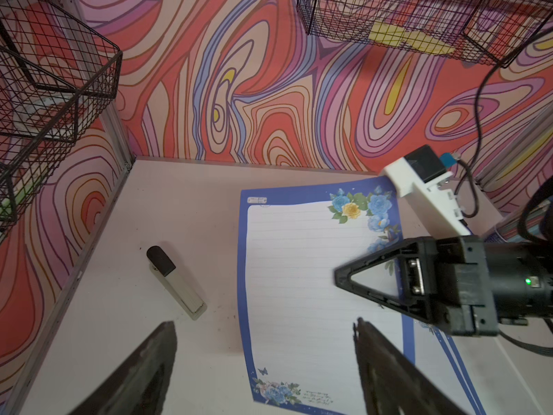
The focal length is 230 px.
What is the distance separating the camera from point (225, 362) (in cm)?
39.1

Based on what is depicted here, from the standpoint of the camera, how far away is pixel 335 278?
0.220 metres

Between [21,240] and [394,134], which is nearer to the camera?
[21,240]

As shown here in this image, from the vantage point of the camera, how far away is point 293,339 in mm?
219

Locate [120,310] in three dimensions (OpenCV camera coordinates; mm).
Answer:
(-288, 177, 414)

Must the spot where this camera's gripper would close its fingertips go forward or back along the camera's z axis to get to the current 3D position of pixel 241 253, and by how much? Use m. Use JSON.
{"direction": "forward", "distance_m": 0.129}

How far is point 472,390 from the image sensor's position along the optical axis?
429 millimetres

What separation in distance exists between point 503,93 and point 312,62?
0.556 metres

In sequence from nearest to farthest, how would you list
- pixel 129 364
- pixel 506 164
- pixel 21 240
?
pixel 129 364, pixel 21 240, pixel 506 164

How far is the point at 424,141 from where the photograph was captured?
77.1 cm

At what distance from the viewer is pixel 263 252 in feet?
0.739

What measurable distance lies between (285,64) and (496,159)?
31.99 inches

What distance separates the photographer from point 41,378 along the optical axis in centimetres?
34.0

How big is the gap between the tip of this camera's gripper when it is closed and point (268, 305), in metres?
0.125

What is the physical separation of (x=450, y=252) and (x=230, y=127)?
58.7cm

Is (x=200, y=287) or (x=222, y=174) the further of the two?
(x=222, y=174)

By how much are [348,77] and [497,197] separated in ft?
2.321

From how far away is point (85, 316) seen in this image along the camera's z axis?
0.397 metres

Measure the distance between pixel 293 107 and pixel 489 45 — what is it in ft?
1.550

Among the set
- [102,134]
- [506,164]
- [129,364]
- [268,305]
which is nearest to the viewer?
[129,364]

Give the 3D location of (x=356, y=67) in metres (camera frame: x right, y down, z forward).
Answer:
(0.196, -0.324, 0.582)

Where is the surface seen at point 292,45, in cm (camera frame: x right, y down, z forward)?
(3.7, -34.9, 53.0)

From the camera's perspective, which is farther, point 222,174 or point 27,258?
point 222,174

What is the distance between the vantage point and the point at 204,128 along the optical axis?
2.122ft

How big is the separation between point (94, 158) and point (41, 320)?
1.100 feet

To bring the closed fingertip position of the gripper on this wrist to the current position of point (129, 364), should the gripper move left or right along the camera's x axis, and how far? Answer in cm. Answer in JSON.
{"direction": "left", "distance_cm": 3.9}

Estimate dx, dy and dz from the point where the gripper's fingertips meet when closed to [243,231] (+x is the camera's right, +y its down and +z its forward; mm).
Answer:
(-28, -26, 135)
